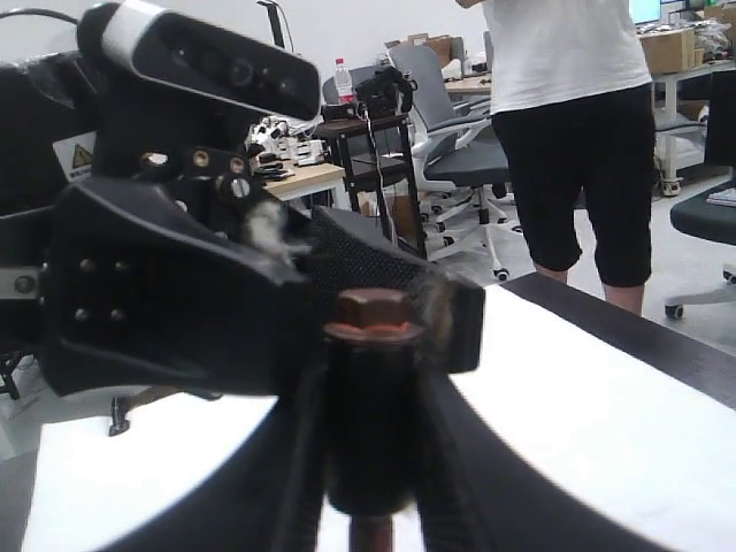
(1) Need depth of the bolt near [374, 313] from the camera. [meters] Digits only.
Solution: 0.109
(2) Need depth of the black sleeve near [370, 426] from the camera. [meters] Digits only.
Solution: 0.105
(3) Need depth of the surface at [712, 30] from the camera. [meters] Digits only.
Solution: 2.932
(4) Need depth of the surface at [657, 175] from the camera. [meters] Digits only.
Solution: 2.972
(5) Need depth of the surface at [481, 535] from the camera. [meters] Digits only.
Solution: 0.062
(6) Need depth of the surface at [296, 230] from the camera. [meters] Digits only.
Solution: 0.194
